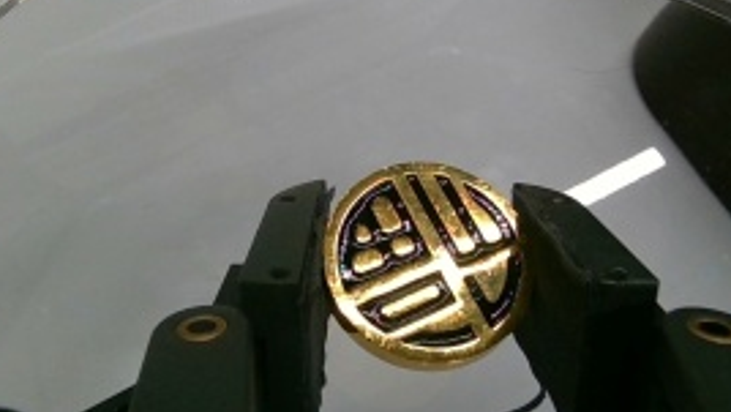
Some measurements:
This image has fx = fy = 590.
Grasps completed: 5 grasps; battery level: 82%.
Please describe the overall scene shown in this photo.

Two black gripper fingers hold a round, gold-coloured object with dark recessed areas and a raised pattern on its face. Behind it is a smooth grey surface with a bright white strip on the right. A dark object is partly visible at the upper right edge.

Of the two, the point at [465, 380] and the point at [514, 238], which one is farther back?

the point at [465, 380]

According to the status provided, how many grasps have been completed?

According to the status, 5 grasps have been completed.

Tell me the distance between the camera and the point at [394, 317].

8.8 cm

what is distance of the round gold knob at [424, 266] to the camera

9.2 cm

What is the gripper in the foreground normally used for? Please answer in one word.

Grasping

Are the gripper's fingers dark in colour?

Yes, the gripper's fingers are dark in colour.

